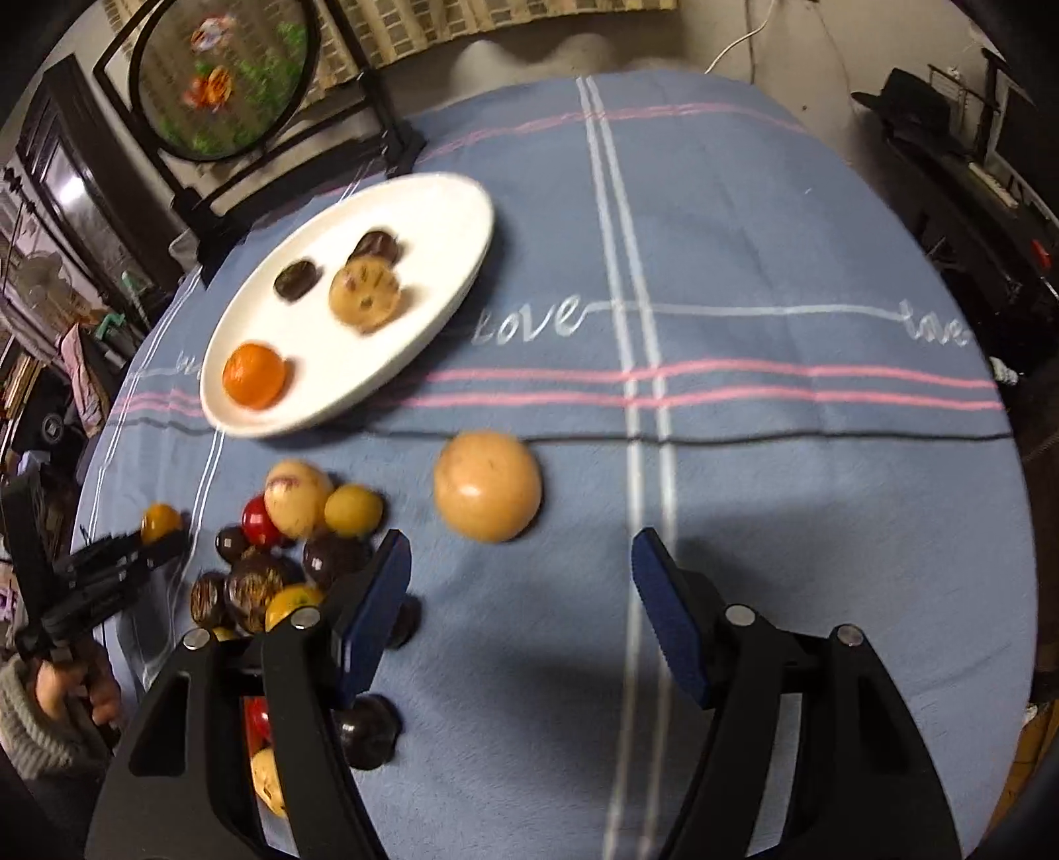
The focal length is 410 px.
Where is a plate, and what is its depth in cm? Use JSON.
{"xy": [439, 216], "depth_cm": 27.7}
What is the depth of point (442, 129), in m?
0.42
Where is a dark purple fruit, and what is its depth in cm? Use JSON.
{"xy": [329, 556], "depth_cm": 16.0}
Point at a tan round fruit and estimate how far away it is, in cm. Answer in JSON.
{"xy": [487, 475], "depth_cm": 15.1}
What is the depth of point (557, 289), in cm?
21.8
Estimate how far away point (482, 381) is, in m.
0.20
